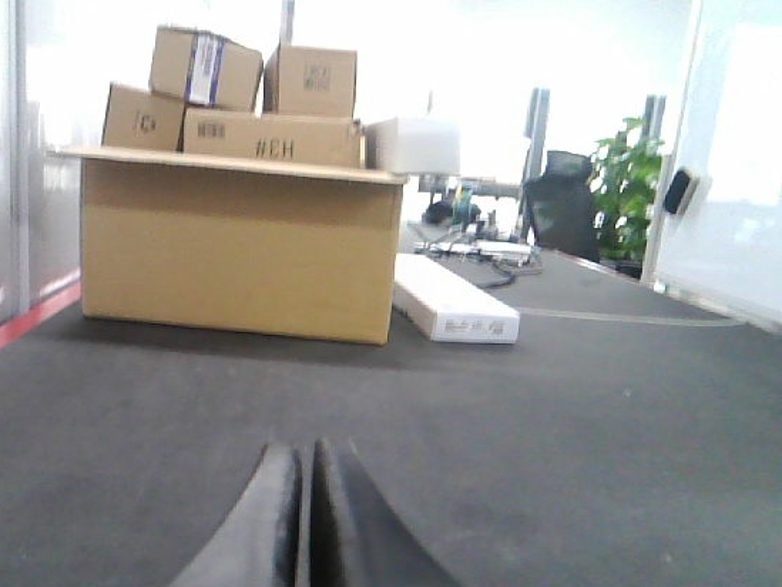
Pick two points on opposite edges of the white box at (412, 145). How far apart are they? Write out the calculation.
Actual size ≈ 6.9 cm
Edge pixels: (412, 117), (412, 174)
Apparent size = 174 − 117 = 57 px
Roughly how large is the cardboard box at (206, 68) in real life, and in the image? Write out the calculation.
Actual size ≈ 15.1 cm
Edge pixels: (153, 59), (260, 77)
Apparent size = √((260 − 153)² + (77 − 59)²) = 109 px
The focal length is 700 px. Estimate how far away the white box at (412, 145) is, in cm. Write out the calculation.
Depth = focal length × actual size ÷ apparent size = 700 × 6.9 ÷ 57 = 84.7 cm
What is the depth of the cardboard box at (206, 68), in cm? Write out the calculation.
Depth = focal length × actual size ÷ apparent size = 700 × 15.1 ÷ 109 = 97.0 cm
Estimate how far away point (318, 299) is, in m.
1.00
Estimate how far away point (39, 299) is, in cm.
114.1
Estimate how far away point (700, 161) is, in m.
1.66
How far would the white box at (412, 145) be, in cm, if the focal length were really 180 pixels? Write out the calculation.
Depth = focal length × actual size ÷ apparent size = 180 × 6.9 ÷ 57 = 21.8 cm
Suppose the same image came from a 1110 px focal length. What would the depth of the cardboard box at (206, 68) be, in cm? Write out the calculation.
Depth = focal length × actual size ÷ apparent size = 1110 × 15.1 ÷ 109 = 153.8 cm
